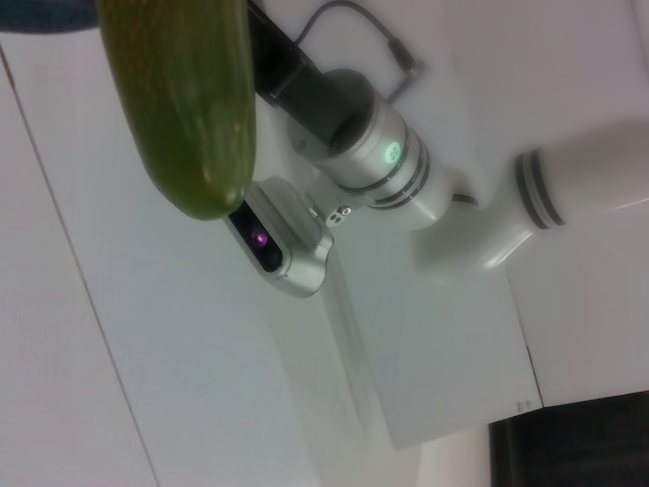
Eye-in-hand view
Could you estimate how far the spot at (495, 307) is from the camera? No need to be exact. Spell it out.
one hundred seventeen centimetres
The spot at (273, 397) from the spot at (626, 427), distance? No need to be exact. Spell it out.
two hundred ninety-eight centimetres
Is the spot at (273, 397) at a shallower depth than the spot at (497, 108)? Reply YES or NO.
YES
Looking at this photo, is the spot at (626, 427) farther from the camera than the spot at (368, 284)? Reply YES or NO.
YES
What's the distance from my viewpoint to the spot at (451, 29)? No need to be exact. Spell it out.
one hundred twenty-one centimetres
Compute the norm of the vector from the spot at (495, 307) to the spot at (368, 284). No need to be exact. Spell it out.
twenty-four centimetres
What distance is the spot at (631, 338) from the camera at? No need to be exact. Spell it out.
one hundred thirteen centimetres
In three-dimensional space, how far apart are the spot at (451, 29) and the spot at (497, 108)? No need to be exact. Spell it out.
eighteen centimetres
